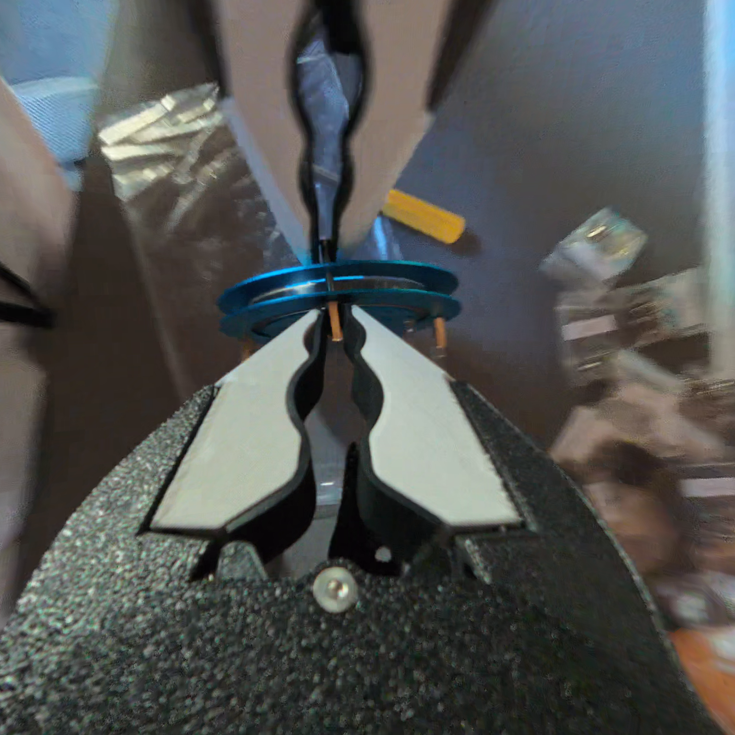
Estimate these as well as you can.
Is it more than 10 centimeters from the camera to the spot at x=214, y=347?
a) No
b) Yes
b)
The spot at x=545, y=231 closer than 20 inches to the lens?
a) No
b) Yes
b)
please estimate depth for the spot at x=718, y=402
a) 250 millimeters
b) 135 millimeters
a)
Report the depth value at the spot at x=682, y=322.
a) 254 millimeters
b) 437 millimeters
a)
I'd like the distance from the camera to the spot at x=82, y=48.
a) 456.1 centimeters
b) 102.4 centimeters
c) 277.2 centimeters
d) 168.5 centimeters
b)
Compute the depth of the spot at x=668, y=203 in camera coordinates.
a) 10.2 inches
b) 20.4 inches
a)
